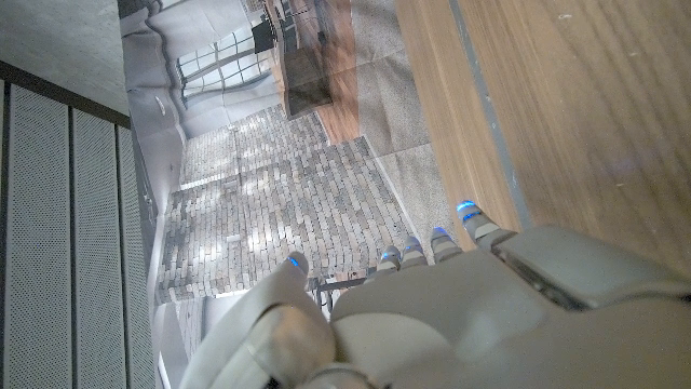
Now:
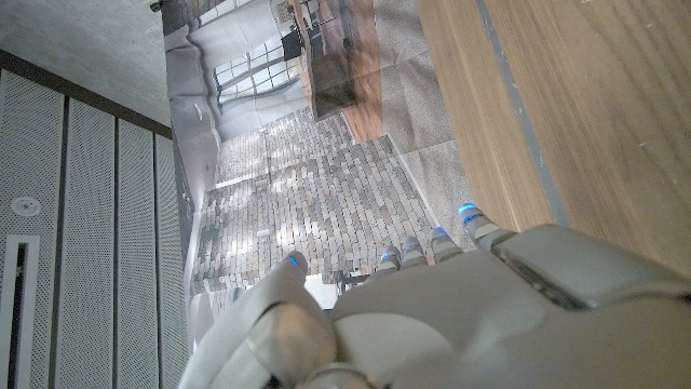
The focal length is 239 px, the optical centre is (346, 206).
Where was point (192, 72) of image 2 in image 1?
[153, 62]
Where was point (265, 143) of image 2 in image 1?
[234, 141]
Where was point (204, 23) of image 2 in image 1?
[166, 6]
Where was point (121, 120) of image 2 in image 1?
[76, 110]
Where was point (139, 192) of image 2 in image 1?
[100, 190]
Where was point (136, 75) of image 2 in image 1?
[91, 60]
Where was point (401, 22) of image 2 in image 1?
[378, 17]
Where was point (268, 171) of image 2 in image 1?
[238, 172]
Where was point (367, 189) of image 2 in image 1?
[343, 193]
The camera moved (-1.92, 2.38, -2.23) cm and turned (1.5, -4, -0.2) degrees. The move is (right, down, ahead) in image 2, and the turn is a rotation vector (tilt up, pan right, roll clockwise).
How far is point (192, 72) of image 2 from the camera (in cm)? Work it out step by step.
Same point in image 1: (153, 62)
Lens distortion: small, but non-square pixels can throw off triangulation
Estimated depth ≈ 80.6 cm
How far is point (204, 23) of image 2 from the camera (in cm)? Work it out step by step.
Same point in image 1: (166, 6)
Lens distortion: small, but non-square pixels can throw off triangulation
Estimated depth ≈ 80.2 cm
